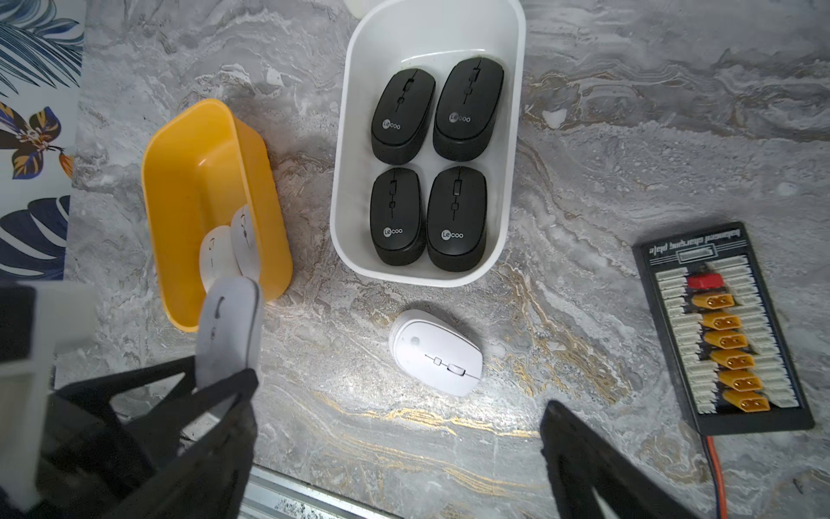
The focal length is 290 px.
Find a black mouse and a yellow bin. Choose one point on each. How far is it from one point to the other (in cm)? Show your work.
Black mouse: at (402, 112), depth ≈ 29.9 cm
Yellow bin: at (205, 168), depth ≈ 42.5 cm
Offset in the image plane ≈ 28.8 cm
Depth offset = 42.5 − 29.9 = 12.6 cm
Straight-line distance = √(offset in the image plane² + depth offset²) = √(28.8² + 12.6²) = 31.4 cm
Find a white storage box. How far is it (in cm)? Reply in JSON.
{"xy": [425, 35], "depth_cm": 30.3}
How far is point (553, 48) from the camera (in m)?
0.290
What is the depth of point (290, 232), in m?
0.376
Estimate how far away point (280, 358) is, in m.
0.370
